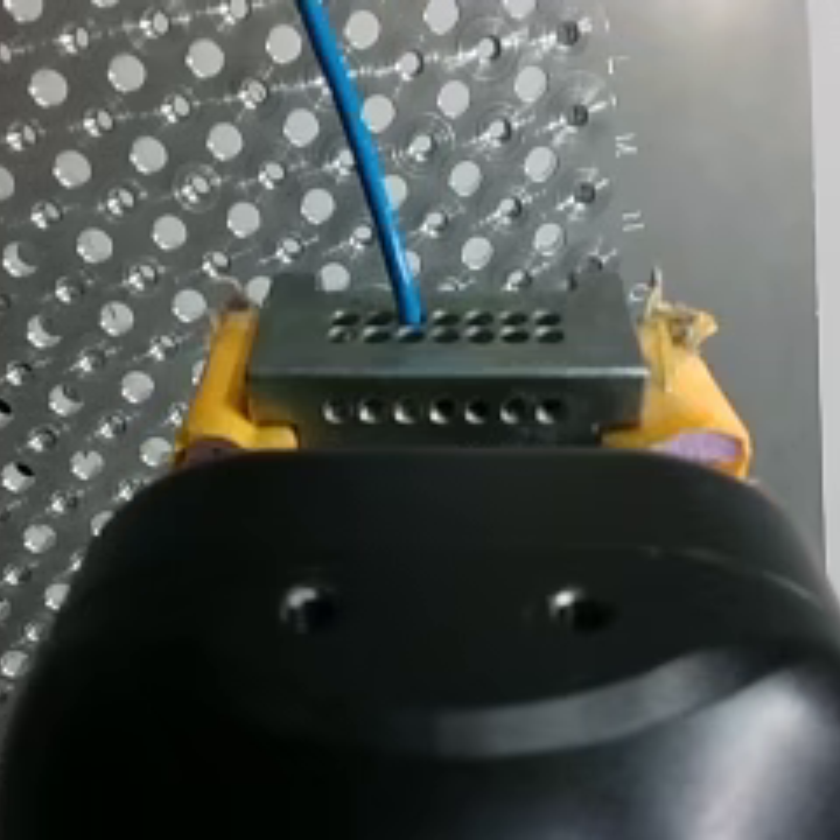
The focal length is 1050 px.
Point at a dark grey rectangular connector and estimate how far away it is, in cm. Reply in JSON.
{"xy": [519, 372], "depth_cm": 12.5}
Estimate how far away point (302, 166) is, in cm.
27.5
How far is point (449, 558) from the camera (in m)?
0.077
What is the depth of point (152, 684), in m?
0.070
